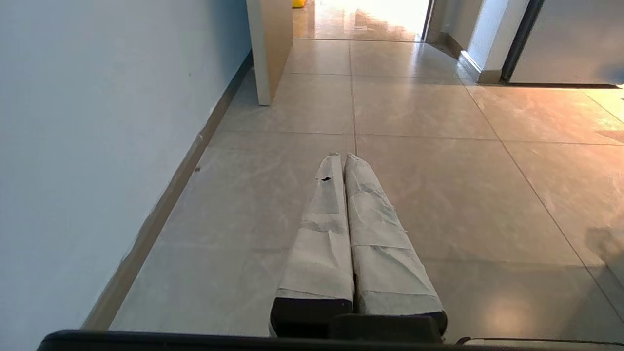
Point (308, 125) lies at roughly 4.6 feet from the camera.
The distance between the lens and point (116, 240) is 2.5 feet.
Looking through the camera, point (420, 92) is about 5.4 feet away.
